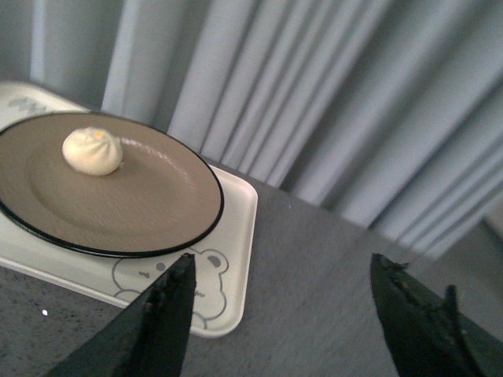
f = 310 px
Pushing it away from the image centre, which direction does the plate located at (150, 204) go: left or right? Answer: left
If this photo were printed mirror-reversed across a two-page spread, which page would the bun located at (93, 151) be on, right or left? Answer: right
